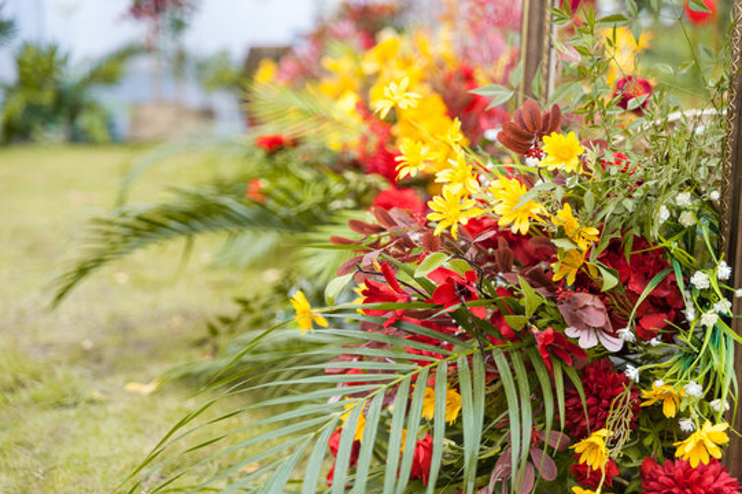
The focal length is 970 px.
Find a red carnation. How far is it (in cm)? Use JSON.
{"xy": [597, 398], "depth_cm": 108.3}
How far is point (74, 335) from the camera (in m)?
1.984
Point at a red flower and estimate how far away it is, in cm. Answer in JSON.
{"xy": [639, 280], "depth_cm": 107.0}
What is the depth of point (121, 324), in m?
2.070
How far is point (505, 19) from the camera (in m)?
1.931
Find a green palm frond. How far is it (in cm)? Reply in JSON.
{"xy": [202, 217], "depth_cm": 176.9}
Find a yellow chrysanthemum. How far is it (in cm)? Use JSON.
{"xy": [515, 206], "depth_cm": 104.2}
